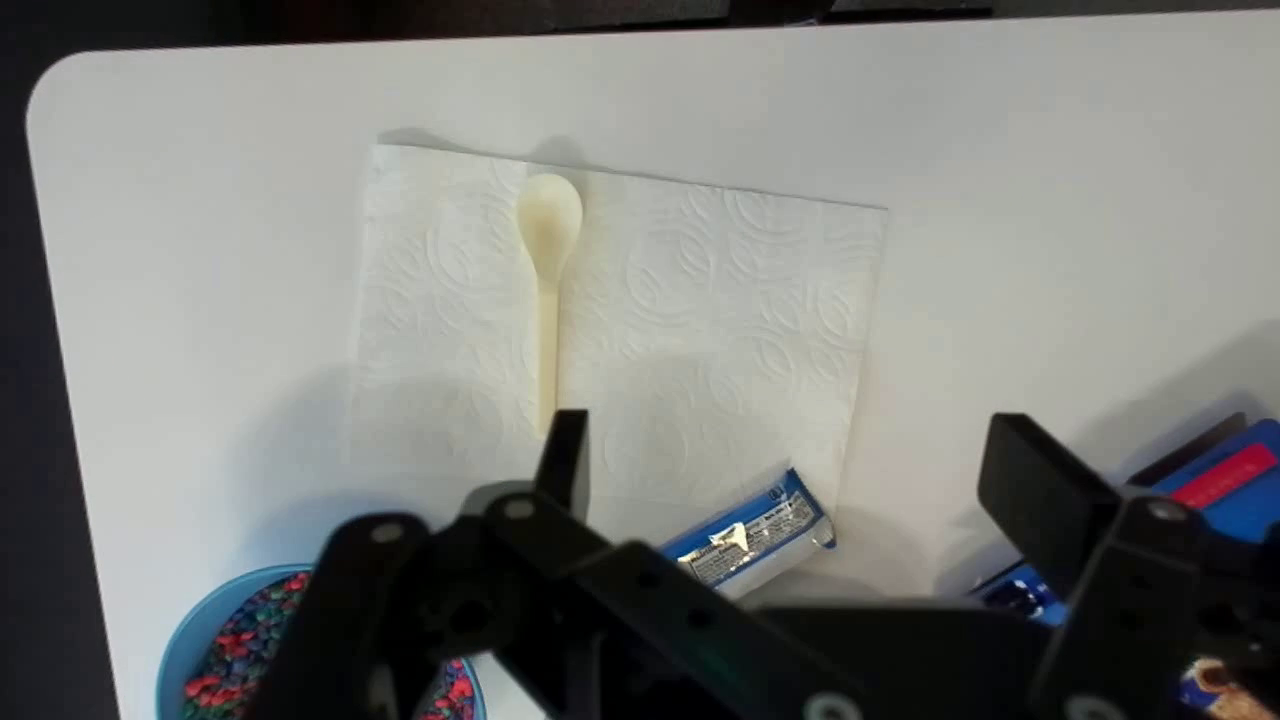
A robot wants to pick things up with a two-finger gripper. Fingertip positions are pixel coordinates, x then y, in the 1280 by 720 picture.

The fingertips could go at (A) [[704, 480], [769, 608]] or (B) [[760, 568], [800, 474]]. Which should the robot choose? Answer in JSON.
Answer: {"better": "A", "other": "finger_hits_object"}

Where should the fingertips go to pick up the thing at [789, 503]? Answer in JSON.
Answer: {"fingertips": [[707, 477], [797, 596]]}

